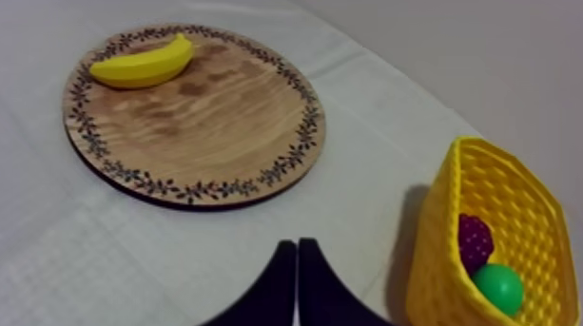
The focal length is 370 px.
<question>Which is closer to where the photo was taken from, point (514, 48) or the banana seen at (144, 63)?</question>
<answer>That's the banana seen at (144, 63).</answer>
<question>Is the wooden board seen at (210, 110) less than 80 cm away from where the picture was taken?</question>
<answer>yes</answer>
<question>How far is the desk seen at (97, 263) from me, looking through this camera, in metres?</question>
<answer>Depth: 0.256 m.</answer>
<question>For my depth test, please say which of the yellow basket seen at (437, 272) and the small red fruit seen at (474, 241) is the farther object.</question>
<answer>It would be the small red fruit.</answer>
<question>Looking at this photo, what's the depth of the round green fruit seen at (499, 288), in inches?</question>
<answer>It's roughly 12.6 in from the lens.</answer>
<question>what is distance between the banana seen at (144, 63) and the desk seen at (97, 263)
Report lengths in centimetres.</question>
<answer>22.4 cm or so.</answer>
